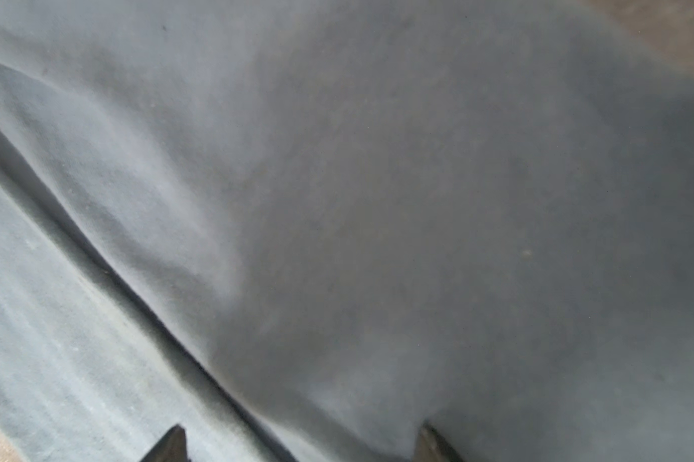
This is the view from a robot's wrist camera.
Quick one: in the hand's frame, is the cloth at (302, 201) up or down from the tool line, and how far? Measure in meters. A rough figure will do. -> Shift 0.06 m up.
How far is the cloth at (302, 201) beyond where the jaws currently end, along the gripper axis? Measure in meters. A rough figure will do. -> Around 0.03 m to go.
